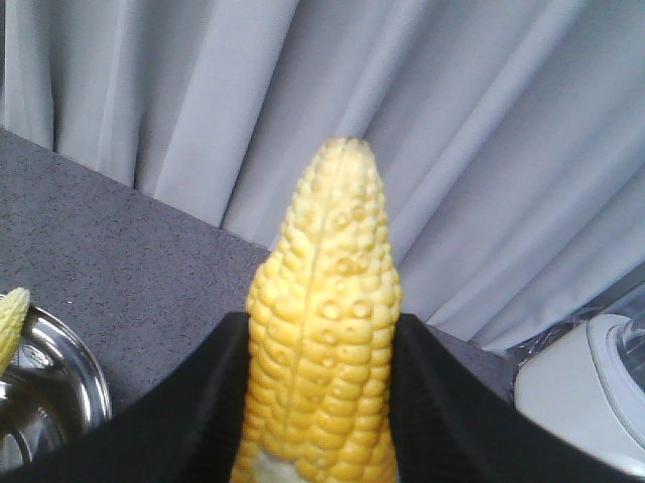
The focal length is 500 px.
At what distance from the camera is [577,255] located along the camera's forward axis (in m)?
0.618

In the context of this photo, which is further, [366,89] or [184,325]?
[184,325]

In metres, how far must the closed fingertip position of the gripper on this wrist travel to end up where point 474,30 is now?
0.450

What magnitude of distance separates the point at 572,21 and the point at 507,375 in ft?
1.545

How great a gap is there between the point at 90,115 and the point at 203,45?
18.5 cm

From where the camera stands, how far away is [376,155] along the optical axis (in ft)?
1.945

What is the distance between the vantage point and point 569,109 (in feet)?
1.676

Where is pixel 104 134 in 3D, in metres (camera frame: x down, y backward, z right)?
(-0.118, -0.637, -0.276)

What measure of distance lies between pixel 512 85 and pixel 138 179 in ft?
1.599

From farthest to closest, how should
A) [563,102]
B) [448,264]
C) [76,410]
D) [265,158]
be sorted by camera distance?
[448,264] → [265,158] → [563,102] → [76,410]

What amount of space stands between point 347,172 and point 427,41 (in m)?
0.440

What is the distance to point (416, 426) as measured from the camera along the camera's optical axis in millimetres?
94

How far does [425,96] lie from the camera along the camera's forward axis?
0.533 metres

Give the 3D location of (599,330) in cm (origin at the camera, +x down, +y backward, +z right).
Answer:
(12.0, -58.6, 32.1)

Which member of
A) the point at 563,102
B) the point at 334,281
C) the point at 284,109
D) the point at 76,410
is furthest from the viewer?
the point at 284,109

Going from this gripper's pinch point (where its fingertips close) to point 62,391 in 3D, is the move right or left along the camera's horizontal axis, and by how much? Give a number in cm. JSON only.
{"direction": "left", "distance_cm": 19.3}

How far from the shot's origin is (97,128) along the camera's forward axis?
630 millimetres

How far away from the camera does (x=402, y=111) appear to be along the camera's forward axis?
552mm

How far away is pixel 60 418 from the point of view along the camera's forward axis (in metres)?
0.373

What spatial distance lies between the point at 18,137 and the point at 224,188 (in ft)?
0.957

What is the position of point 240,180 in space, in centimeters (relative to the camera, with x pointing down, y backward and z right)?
(-6.2, -66.8, -11.0)

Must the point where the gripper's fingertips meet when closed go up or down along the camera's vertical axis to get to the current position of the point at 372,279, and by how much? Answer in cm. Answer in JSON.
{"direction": "up", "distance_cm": 1.9}

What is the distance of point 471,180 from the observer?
592mm

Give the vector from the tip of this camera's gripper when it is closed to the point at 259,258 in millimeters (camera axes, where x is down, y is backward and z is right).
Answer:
(15, -597, -91)

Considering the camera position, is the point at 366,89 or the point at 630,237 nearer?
the point at 366,89

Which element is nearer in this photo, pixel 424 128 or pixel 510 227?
pixel 424 128

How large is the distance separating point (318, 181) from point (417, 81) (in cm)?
45.2
